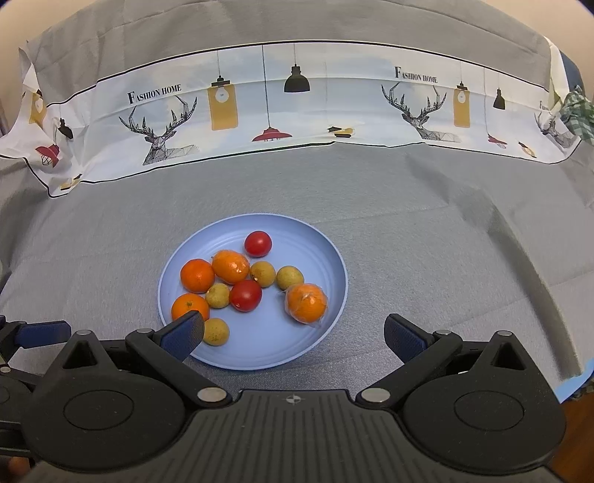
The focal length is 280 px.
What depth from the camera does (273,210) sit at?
0.391m

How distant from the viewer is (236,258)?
0.291 m

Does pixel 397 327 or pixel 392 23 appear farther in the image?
pixel 392 23

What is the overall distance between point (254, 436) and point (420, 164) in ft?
1.685

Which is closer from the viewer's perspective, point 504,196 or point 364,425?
point 364,425

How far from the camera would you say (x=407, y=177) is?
439 millimetres

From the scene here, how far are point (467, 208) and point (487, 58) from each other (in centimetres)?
57.9

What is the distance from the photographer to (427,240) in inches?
13.74

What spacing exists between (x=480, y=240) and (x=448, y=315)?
154mm

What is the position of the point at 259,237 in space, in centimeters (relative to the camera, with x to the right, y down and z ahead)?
(-4.1, -1.4, 32.1)

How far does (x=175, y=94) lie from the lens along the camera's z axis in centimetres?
51.9

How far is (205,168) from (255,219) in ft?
0.650

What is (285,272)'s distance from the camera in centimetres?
28.9

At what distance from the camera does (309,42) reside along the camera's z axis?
49.1cm

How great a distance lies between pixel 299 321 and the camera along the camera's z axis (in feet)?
0.845

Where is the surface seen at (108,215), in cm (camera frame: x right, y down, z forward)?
(-31.9, -5.8, 39.6)

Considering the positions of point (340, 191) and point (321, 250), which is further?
point (340, 191)

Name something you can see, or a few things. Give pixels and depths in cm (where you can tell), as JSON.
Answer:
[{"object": "blue plate", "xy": [259, 356], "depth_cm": 24.4}, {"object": "white printed cloth", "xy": [259, 108], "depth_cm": 57.2}, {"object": "green checked cloth", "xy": [579, 115]}]
